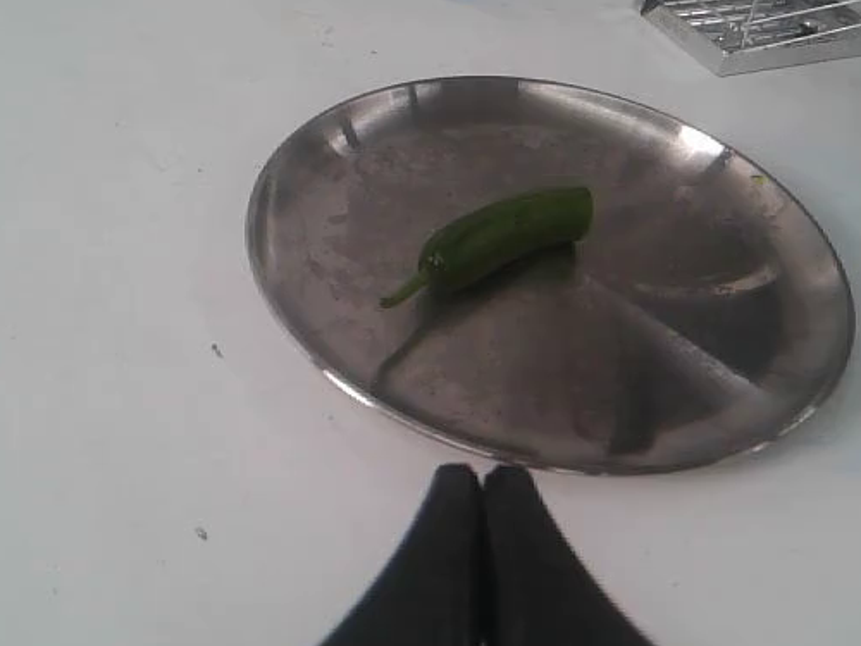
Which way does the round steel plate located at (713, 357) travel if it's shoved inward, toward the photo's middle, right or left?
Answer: left
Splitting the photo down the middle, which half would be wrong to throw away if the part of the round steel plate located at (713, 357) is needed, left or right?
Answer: right
